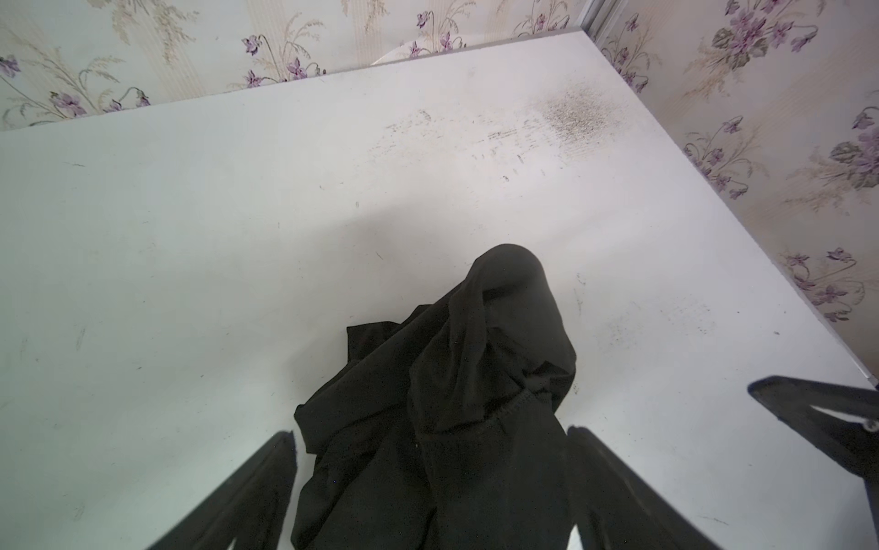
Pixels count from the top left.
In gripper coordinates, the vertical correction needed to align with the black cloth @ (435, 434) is 4cm down.
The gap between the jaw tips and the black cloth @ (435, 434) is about 5cm.
